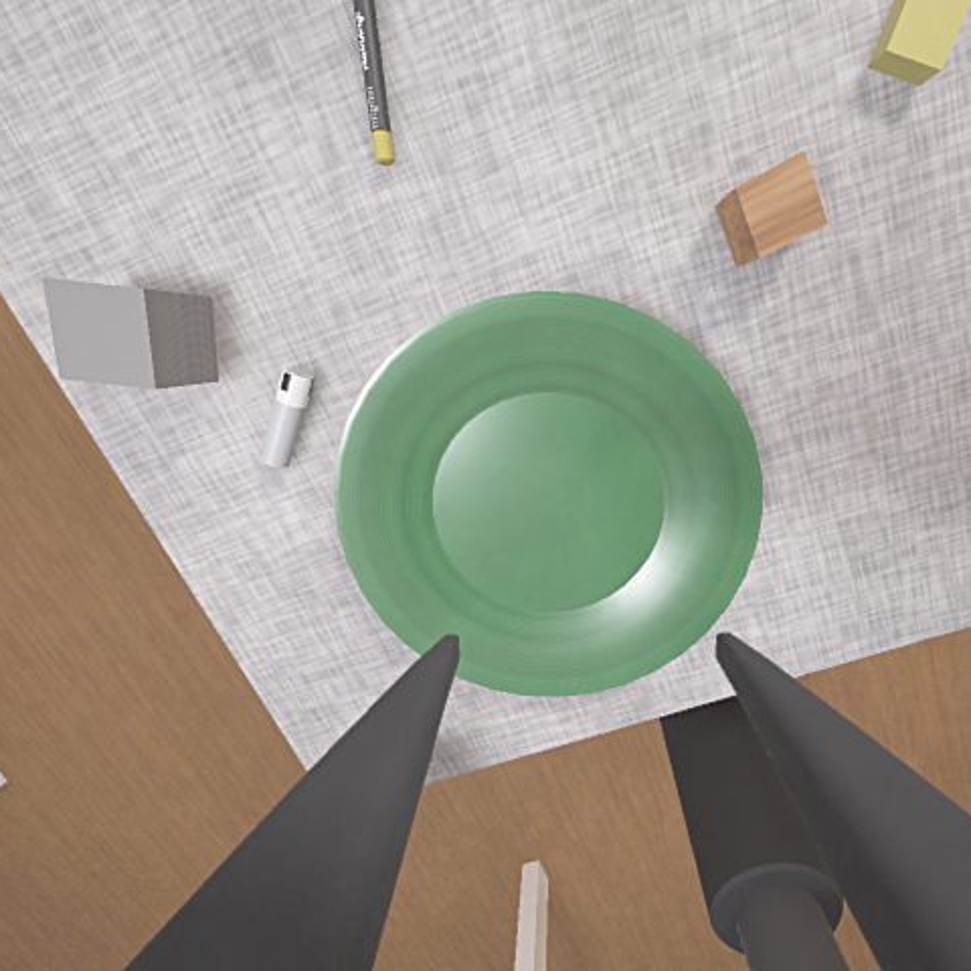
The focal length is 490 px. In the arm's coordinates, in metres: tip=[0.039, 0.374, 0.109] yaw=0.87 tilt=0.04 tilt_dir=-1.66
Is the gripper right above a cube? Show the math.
Cube: pixel (130, 334)
Going straight down, the gripper lands at: (574, 483)
Gap right in the picture ~ -0.190 m
Gap up in the picture ~ 0.076 m
Picture right, in the arm's axes = (cos(yaw), sin(yaw)) = (cos(0.87), sin(0.87)) = (0.645, 0.764)
Picture up, in the arm's axes = (-sin(yaw), cos(yaw)) = (-0.764, 0.645)
Move = gap right * picture right + gap up * picture up = -0.190 * (0.645, 0.764) + 0.076 * (-0.764, 0.645) = (-0.181, -0.096) m
Goal = tip + move = (0.039, 0.374) + (-0.181, -0.096) = (-0.142, 0.278) m
Length of the move = sqrt((-0.181)**2 + (-0.096)**2) = 0.205 m
Lined up (within 0.02 m)? 0.205 >= 0.02, so no
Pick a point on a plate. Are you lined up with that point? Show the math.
Plate: pixel (549, 492)
Going straight down, the gripper lands at: (574, 483)
Gap right in the picture ~ -0.013 m
Gap up in the picture ~ -0.005 m
Picture right, in the arm's axes = (cos(yaw), sin(yaw)) = (cos(0.87), sin(0.87)) = (0.645, 0.764)
Picture up, in the arm's axes = (-sin(yaw), cos(yaw)) = (-0.764, 0.645)
Move = gap right * picture right + gap up * picture up = -0.013 * (0.645, 0.764) + (-0.005) * (-0.764, 0.645) = (-0.005, -0.013) m
Goal = tip + move = (0.039, 0.374) + (-0.005, -0.013) = (0.034, 0.361) m
Length of the move = sqrt((-0.005)**2 + (-0.013)**2) = 0.014 m
Lined up (within 0.02 m)? 0.014 < 0.02, so yes
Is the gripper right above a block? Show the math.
Block: pixel (771, 211)
Going straight down, the gripper lands at: (574, 483)
Gap right in the picture ~ 0.080 m
Gap up in the picture ~ 0.125 m
Picture right, in the arm's axes = (cos(yaw), sin(yaw)) = (cos(0.87), sin(0.87)) = (0.645, 0.764)
Picture up, in the arm's axes = (-sin(yaw), cos(yaw)) = (-0.764, 0.645)
Move = gap right * picture right + gap up * picture up = 0.080 * (0.645, 0.764) + 0.125 * (-0.764, 0.645) = (-0.044, 0.142) m
Goal = tip + move = (0.039, 0.374) + (-0.044, 0.142) = (-0.005, 0.516) m
Length of the move = sqrt((-0.044)**2 + 0.142**2) = 0.149 m
Lined up (within 0.02 m)? 0.149 >= 0.02, so no
